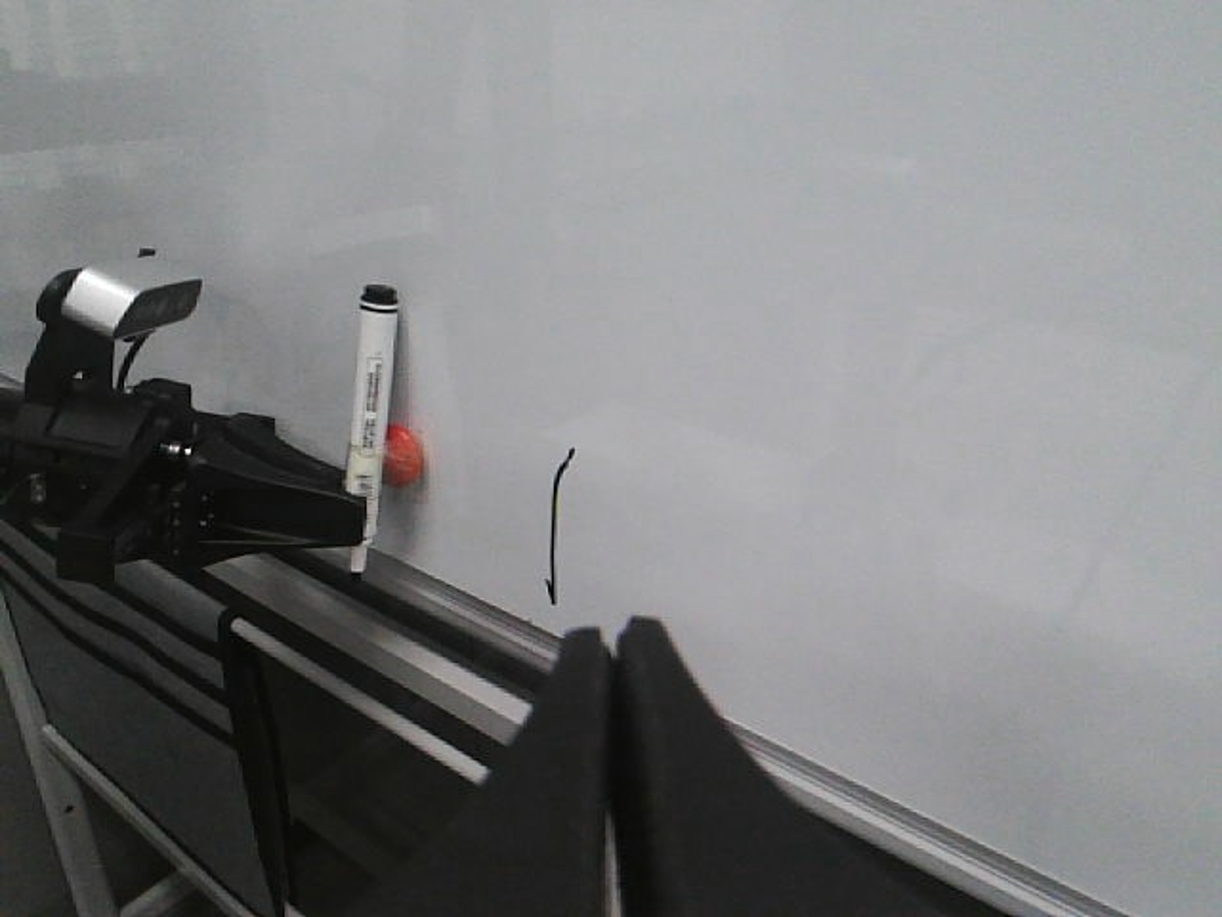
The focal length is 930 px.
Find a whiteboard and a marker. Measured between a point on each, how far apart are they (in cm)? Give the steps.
Whiteboard: at (850, 281), depth ≈ 27.0 cm
Marker: at (379, 304), depth ≈ 38.5 cm
Difference across the image ≈ 16.6 cm
Depth difference = 38.5 - 27.0 = 11.5 cm
Straight-line distance = √(difference across the image² + depth difference²) = √(16.6² + 11.5²) = 20.2 cm
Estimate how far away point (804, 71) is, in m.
0.258
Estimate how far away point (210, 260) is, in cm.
47.8
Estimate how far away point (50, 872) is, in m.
1.063
